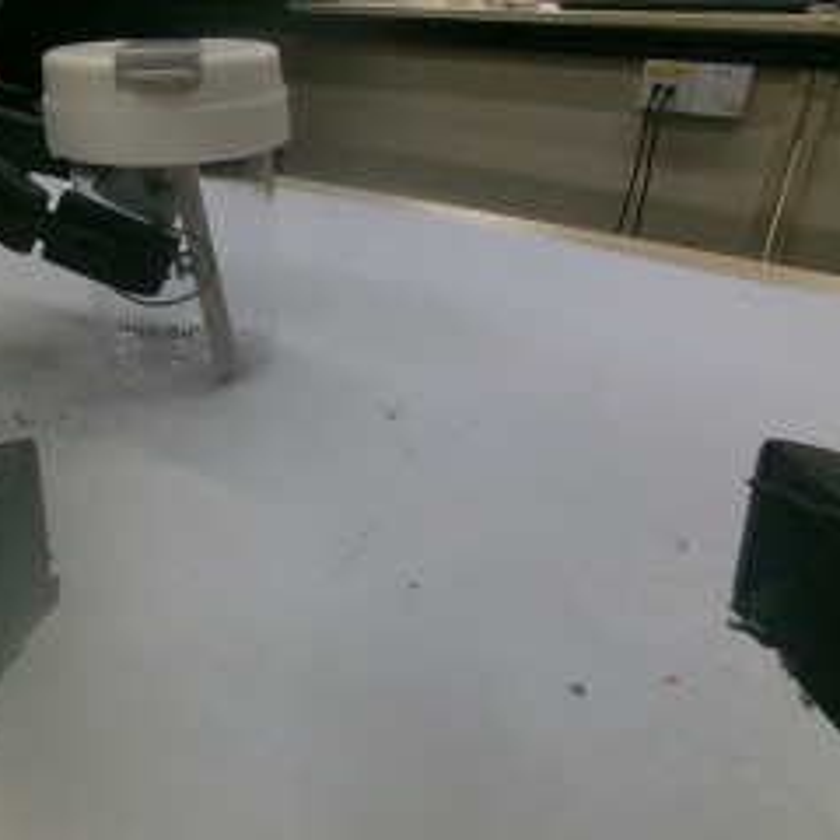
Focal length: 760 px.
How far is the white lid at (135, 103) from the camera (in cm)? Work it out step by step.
Physical size ≈ 7.6 cm
Endpoints: (43, 107), (284, 99)
Size in pixels = √((284 − 43)² + (107 − 99)²) = 241 px
Depth = focal length × physical size ÷ size in pixels = 760 × 7.6 ÷ 241 = 24.0 cm
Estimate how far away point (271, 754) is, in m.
0.155
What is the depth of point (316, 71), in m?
1.624
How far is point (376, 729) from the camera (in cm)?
16.0
